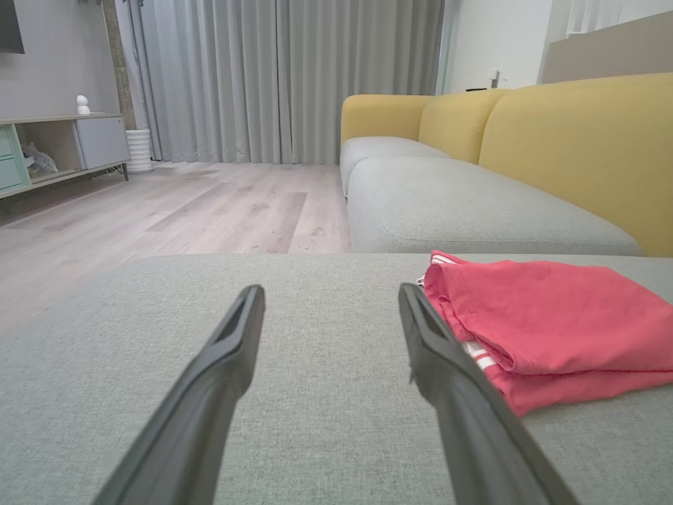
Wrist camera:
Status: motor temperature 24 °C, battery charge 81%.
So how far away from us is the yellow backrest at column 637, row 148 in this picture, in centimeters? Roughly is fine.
76 centimetres
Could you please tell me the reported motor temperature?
24 °C
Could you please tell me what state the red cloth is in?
It is folded.
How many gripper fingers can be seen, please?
There are two gripper fingers.
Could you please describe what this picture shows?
A gripper is held over a grey upholstered surface with a folded red cloth on it, in a living room with a yellow and grey sofa, grey curtains and a low cabinet.
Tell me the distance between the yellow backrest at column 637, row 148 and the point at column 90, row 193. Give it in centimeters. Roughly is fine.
274 centimetres
